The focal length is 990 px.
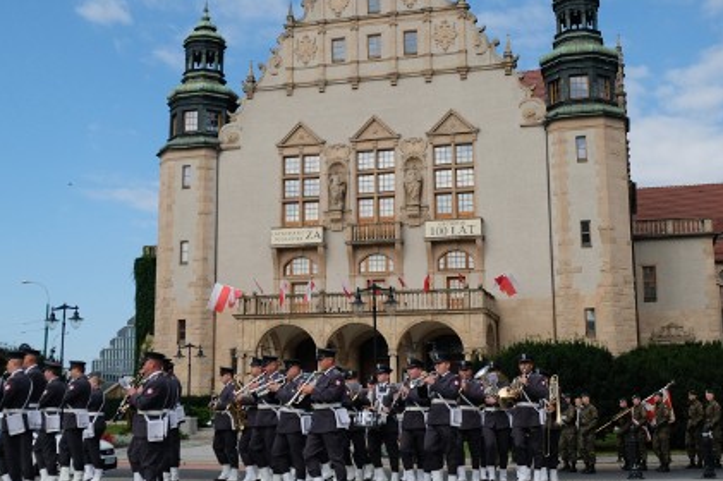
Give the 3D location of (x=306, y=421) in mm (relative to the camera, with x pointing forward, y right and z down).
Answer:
(14649, -815, 2670)

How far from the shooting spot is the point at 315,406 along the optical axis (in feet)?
47.1

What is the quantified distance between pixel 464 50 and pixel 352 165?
7066 mm

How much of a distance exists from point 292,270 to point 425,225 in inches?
247

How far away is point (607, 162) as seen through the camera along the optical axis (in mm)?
40584

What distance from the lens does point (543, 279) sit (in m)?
40.9

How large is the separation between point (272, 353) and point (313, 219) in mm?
6348

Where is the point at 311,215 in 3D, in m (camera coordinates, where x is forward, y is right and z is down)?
(44.06, -2.23, -1.12)

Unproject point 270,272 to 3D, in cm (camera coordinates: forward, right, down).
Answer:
(4367, -404, 140)

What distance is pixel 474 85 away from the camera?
43.1m

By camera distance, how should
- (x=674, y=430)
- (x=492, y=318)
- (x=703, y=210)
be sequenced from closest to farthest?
1. (x=674, y=430)
2. (x=492, y=318)
3. (x=703, y=210)

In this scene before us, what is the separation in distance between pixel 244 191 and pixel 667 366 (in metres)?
21.4

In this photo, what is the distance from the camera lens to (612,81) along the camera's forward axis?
140ft

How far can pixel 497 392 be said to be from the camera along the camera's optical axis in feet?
56.4

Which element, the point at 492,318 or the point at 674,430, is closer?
the point at 674,430

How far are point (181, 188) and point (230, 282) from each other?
203 inches

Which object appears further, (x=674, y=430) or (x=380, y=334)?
(x=380, y=334)

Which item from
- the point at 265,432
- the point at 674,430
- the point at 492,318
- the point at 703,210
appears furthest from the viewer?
the point at 703,210

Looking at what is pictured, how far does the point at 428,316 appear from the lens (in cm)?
3943

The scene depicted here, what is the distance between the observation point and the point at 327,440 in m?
14.2

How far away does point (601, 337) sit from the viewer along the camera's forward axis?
39.6m

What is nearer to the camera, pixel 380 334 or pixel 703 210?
pixel 380 334

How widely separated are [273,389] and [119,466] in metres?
11.6
